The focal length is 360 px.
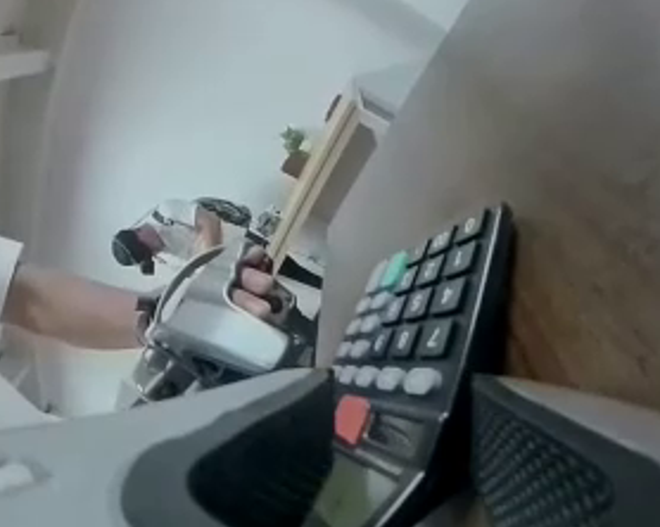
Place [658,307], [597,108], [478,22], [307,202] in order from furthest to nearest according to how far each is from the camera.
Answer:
[307,202] → [478,22] → [597,108] → [658,307]

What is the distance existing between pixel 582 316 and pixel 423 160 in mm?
225

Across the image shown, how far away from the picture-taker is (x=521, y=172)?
0.161 meters

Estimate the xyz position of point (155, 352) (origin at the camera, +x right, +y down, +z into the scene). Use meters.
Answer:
(-0.134, 0.069, 0.274)

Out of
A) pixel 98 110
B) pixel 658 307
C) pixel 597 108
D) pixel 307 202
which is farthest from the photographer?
pixel 98 110

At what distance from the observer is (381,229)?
0.333m

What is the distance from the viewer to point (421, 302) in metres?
0.166

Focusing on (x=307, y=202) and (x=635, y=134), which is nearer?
(x=635, y=134)

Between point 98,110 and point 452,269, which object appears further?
point 98,110

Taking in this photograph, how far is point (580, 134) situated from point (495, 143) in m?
0.072

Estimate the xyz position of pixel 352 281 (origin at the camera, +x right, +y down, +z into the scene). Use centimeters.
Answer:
(2.1, 1.7, 35.0)

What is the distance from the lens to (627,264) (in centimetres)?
9.0

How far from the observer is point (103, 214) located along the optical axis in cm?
287.3

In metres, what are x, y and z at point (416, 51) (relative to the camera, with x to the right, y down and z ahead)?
(0.525, -1.367, 2.030)

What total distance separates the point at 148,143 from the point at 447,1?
89.14 inches

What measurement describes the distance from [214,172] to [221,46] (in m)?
0.884

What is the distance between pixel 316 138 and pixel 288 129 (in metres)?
0.203

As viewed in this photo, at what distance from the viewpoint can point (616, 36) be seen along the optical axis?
0.115 m

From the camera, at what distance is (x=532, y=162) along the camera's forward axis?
0.504 ft

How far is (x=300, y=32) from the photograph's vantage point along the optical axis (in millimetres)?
2038

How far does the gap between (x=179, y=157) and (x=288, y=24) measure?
1228mm

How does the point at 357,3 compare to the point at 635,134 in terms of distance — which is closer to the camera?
the point at 635,134

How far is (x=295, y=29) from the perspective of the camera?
202.8cm
